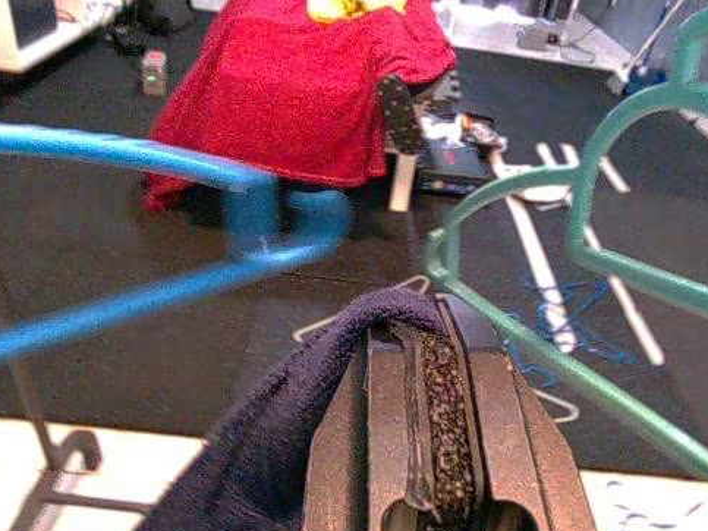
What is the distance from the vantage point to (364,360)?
90 mm

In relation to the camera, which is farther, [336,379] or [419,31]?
[419,31]

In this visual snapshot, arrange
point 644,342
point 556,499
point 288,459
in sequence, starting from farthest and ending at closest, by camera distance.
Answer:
1. point 644,342
2. point 288,459
3. point 556,499

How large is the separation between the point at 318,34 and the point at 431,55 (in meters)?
0.265

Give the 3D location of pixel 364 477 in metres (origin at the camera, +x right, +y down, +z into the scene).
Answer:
(0.001, 0.025, 0.072)

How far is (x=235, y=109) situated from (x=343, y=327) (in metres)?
1.250

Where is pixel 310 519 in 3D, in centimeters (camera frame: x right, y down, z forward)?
(-0.5, 2.9, 6.9)

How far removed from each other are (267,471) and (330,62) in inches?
50.80

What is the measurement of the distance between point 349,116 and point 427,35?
1.065 ft

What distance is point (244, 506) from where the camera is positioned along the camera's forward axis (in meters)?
0.102

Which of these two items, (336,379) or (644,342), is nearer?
(336,379)

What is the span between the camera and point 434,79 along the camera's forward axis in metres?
1.313

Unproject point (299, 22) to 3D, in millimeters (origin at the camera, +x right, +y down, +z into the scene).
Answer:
(-123, -552, 1329)

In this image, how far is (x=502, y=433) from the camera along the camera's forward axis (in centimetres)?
7.5

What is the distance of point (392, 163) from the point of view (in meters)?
1.613

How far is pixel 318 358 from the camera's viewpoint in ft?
0.340

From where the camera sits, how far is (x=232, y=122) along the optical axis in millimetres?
1283

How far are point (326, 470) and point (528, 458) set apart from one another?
0.025m

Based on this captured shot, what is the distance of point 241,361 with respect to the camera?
112.8 cm

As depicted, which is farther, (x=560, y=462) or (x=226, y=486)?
(x=226, y=486)

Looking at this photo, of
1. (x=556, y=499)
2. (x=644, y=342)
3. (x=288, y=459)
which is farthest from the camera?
(x=644, y=342)

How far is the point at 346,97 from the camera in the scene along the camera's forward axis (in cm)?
127.4

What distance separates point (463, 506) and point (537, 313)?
1361 mm
